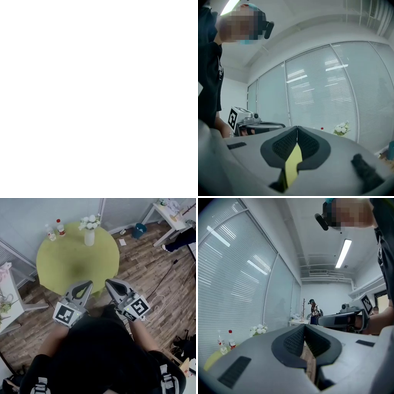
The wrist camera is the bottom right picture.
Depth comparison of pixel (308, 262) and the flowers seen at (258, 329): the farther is pixel (308, 262).
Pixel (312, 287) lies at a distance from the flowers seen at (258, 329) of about eleven feet.
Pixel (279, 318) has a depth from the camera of four feet.
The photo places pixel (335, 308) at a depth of nine feet.
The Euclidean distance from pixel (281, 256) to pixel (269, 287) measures three feet.
